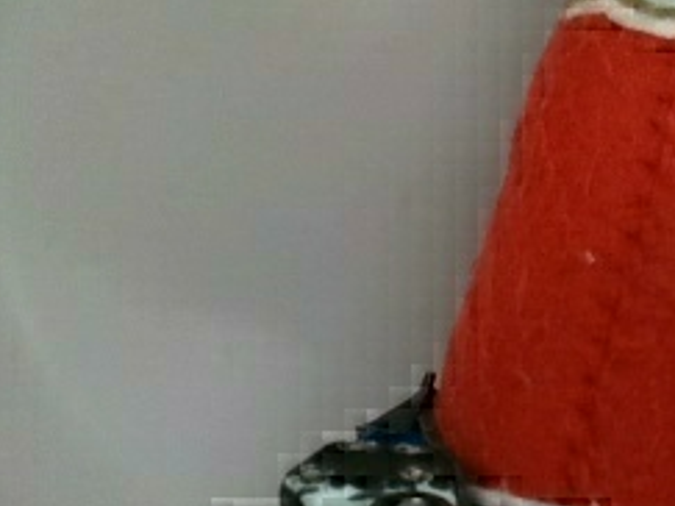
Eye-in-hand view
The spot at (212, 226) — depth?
188 mm.
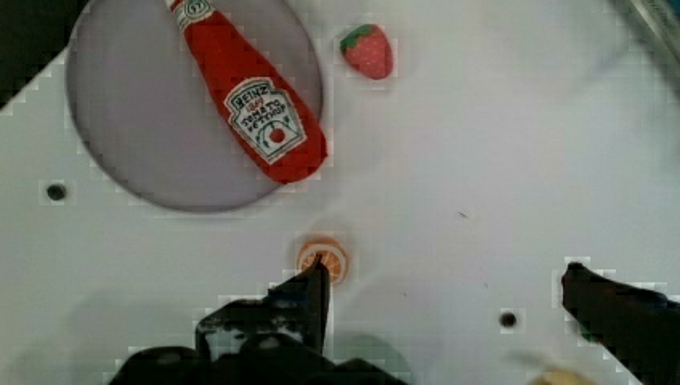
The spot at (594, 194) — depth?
514 mm.
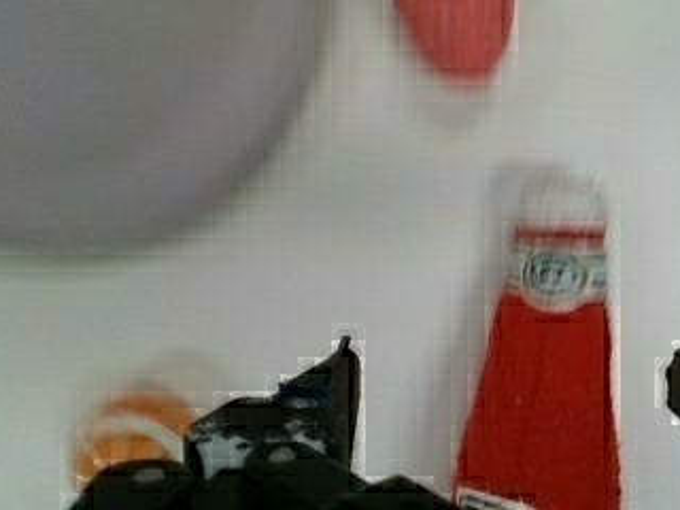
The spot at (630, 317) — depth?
255 mm.
